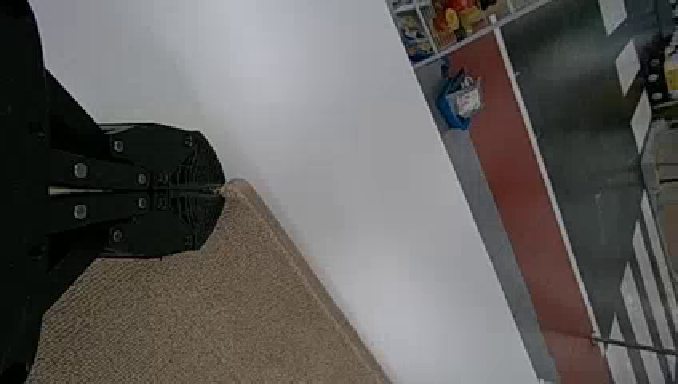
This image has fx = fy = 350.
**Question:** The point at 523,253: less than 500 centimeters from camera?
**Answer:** Yes

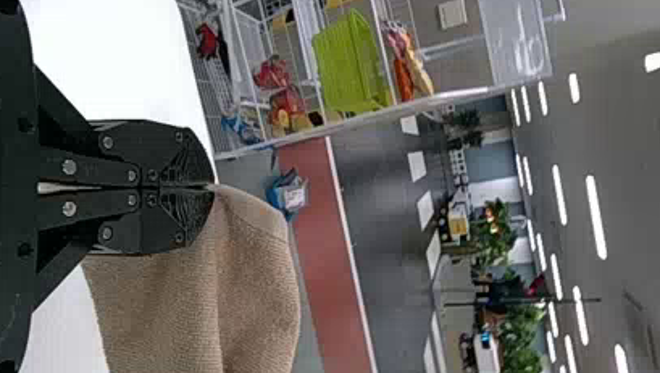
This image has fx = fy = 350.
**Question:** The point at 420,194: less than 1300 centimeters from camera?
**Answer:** Yes

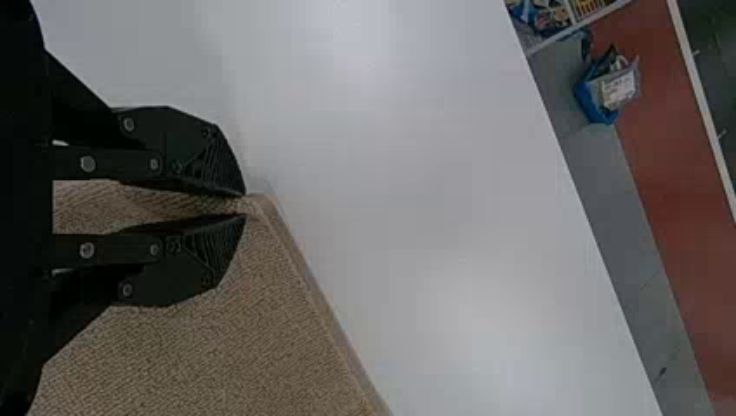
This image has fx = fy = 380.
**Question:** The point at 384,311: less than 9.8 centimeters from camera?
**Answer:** No

